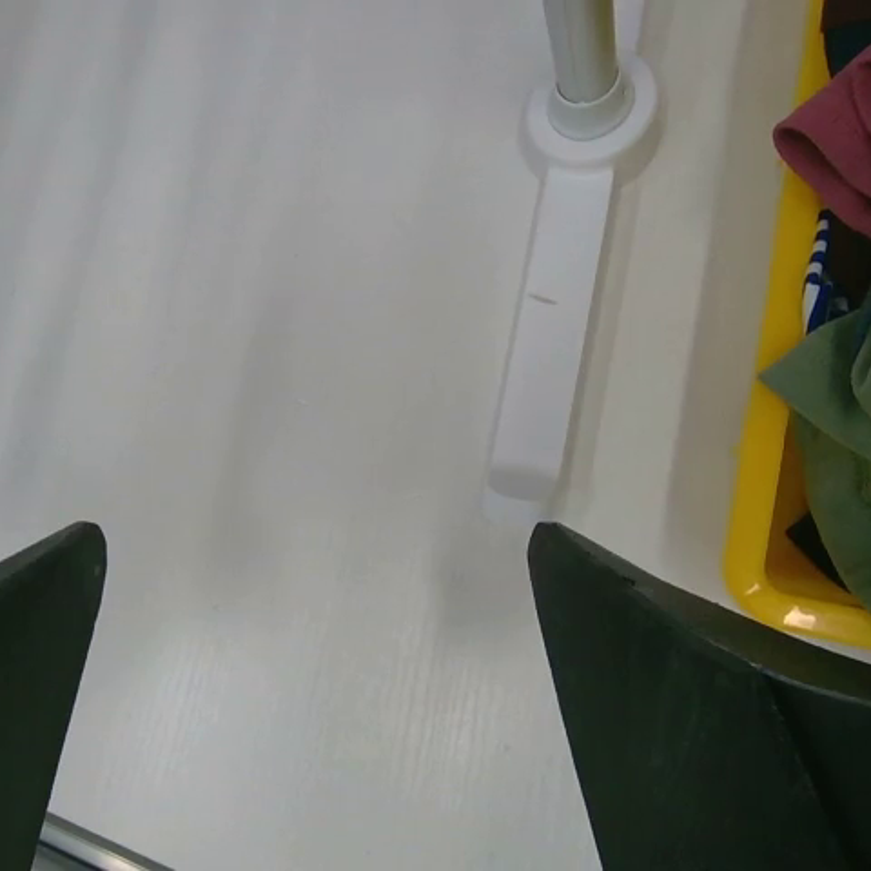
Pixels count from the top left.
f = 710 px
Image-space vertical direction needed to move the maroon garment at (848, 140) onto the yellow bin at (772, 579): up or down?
down
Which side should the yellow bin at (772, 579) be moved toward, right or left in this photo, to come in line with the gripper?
left
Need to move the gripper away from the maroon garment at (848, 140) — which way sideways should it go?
left
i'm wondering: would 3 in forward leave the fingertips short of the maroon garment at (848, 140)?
yes
